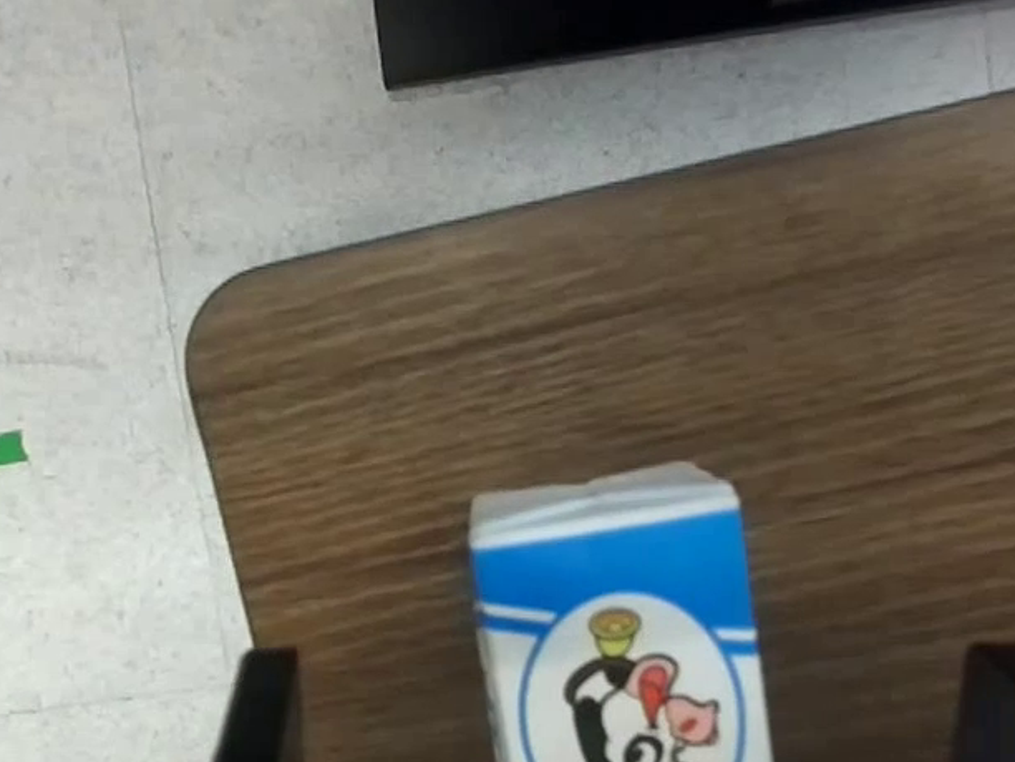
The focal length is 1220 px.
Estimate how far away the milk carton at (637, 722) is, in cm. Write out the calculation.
Real size ≈ 3.8 cm
Opposite edges: (494, 741), (764, 706)
Apparent size = √((764 − 494)² + (741 − 706)²) = 272 px
Distance = focal length × real size ÷ apparent size = 1220 × 3.8 ÷ 272 = 17.0 cm
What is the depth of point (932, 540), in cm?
20.6
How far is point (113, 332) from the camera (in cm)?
87.9
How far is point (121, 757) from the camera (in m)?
0.925
